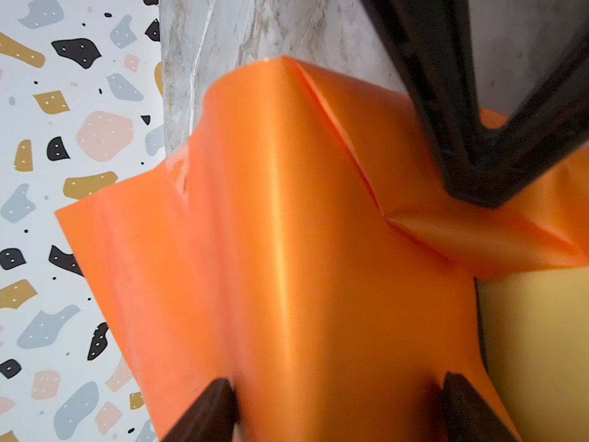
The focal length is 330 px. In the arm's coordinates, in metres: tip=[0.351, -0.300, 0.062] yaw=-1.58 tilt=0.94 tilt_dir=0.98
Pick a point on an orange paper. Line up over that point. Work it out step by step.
Orange paper: pixel (283, 263)
Going straight down, the gripper lands at: (343, 394)
Offset right in the picture: about 0.014 m, ignoring height (the point only appears left of the landing spot because of the viewpoint)
Offset up in the picture: about 0.040 m
Picture right, in the arm's axes = (cos(yaw), sin(yaw)) = (cos(-1.58), sin(-1.58)) = (-0.009, -1.000)
Picture up, in the arm's axes = (-sin(yaw), cos(yaw)) = (1.000, -0.009)
Move = offset right * picture right + offset up * picture up = 0.014 * (-0.009, -1.000) + 0.040 * (1.000, -0.009) = (0.040, -0.014) m
New position = tip + move = (0.351, -0.300) + (0.040, -0.014) = (0.391, -0.314) m
Length of the move = sqrt(0.040^2 + (-0.014)^2) = 0.042 m
Lined up already (within 0.02 m)? 0.042 >= 0.02, so no
